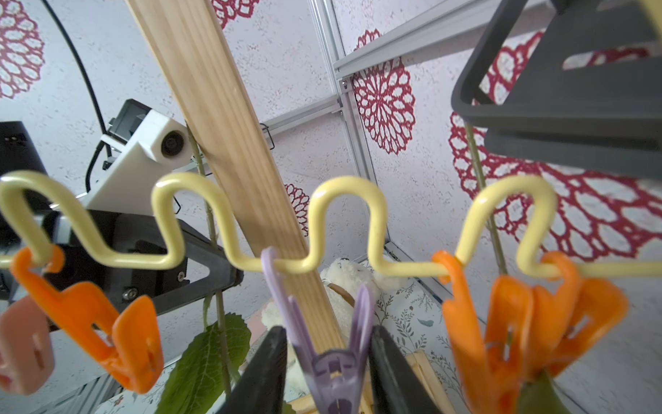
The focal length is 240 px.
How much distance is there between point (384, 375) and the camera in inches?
3.08

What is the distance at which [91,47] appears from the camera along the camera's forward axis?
406 mm

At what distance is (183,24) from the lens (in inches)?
5.65

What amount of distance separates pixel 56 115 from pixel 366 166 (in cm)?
60.8

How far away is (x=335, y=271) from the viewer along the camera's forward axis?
475mm

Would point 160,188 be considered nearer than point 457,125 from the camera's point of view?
Yes

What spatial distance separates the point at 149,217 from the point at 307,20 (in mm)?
505

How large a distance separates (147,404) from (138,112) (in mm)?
572

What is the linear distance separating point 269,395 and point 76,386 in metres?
0.85

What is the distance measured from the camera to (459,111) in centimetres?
13.9

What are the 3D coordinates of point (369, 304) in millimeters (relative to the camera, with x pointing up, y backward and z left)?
(-33, -88, -14)

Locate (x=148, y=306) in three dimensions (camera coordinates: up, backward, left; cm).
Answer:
(-4.3, -11.1, 8.4)

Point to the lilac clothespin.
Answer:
[333,369]

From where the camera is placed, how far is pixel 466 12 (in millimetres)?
212

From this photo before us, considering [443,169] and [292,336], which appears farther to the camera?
[443,169]

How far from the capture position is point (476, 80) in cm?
14.5

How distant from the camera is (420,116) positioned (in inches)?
14.71

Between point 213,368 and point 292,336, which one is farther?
point 213,368
